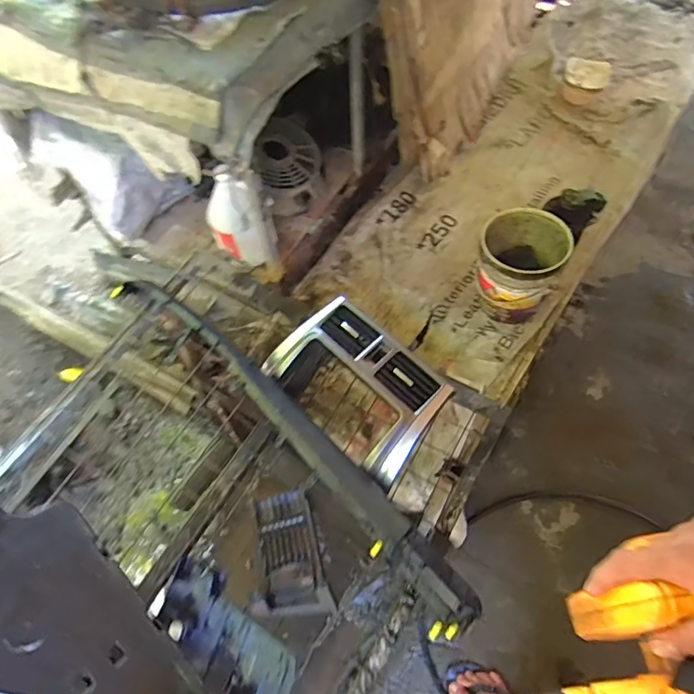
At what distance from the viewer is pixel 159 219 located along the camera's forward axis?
1382 millimetres

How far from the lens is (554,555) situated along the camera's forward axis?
1.292m

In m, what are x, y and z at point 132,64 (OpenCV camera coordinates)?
(-0.362, -0.477, 0.868)

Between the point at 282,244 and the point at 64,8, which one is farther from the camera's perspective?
the point at 282,244

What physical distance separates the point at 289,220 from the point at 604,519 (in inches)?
44.69

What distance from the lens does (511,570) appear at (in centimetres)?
127.0

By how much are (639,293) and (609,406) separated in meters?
0.416

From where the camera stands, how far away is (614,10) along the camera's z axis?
180.1cm

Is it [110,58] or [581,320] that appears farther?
[581,320]

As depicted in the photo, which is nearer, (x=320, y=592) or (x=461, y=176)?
(x=320, y=592)

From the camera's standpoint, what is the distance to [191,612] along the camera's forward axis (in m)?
0.755

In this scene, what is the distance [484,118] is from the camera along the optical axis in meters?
1.615

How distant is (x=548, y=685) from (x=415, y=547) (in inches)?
29.46

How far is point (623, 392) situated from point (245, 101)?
4.180 ft

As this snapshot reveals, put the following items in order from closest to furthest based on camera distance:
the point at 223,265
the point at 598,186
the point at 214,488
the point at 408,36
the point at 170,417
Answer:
the point at 214,488 → the point at 223,265 → the point at 408,36 → the point at 598,186 → the point at 170,417

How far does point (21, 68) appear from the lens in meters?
1.039

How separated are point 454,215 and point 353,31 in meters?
0.550

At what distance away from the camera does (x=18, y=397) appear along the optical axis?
5.544 feet

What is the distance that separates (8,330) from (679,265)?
2.237 m

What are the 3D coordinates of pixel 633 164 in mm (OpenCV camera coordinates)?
(837, -533, 1505)

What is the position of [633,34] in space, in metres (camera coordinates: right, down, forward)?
(0.964, -1.050, 1.729)

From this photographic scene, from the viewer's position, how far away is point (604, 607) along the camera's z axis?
0.407 metres

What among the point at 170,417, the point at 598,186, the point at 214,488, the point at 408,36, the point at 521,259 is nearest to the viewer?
the point at 214,488
